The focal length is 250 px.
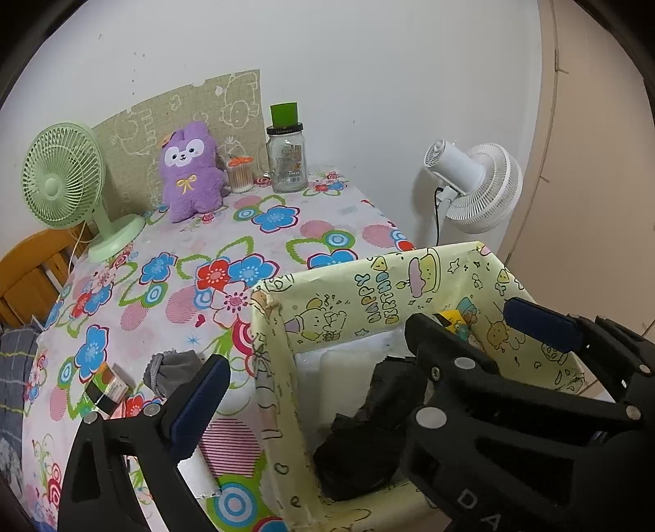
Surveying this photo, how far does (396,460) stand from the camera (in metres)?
0.122

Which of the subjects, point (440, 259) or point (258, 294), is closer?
point (258, 294)

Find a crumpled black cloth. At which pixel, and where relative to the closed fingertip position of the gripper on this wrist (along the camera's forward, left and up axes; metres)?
[360, 442], offset (-0.004, -0.018, -0.057)

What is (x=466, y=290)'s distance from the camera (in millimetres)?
209

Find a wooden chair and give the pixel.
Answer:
[29, 270]

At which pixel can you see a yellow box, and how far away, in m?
[369, 287], 0.181 m

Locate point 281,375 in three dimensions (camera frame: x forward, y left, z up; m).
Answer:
(0.139, 0.028, -0.052)

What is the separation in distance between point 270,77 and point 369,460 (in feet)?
2.160

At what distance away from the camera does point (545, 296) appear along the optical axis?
839 mm

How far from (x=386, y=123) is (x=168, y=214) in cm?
59.6

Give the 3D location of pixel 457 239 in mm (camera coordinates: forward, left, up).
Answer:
(997, -559, 206)

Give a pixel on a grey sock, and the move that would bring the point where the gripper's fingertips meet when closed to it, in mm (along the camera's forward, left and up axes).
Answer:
(176, 370), offset (50, 132, -39)

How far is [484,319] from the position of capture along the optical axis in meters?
0.189

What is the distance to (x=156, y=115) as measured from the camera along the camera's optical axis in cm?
36.8

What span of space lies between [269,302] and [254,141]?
51.6 cm

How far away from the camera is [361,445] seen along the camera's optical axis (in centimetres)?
12.6

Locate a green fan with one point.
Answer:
(62, 180)

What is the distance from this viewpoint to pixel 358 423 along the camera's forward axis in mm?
128

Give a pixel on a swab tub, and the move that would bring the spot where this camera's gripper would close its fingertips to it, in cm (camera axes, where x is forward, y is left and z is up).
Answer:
(240, 176), offset (35.2, 19.3, 27.1)

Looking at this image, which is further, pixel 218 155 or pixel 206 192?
pixel 218 155

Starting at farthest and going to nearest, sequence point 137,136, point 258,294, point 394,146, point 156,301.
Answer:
point 394,146
point 137,136
point 156,301
point 258,294

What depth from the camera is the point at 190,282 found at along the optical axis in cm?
30.6

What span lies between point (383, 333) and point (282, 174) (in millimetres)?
377
